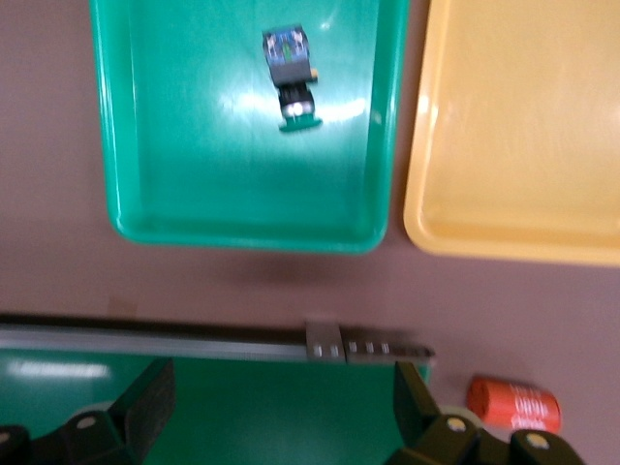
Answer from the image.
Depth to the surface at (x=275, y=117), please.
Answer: 33.7 cm
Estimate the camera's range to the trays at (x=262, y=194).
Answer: 35.4 cm
